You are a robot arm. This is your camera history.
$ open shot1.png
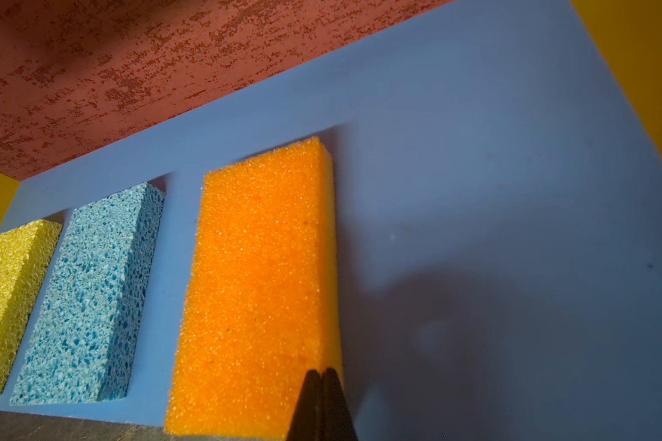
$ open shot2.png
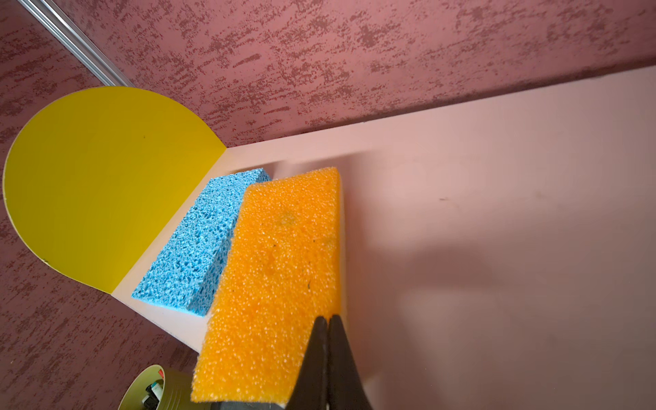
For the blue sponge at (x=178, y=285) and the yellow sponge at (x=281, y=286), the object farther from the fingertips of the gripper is the blue sponge.
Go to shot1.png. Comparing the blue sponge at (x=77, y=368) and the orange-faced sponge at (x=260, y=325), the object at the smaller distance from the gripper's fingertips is the orange-faced sponge.
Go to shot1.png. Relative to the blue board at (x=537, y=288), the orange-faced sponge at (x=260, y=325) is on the left in the image.
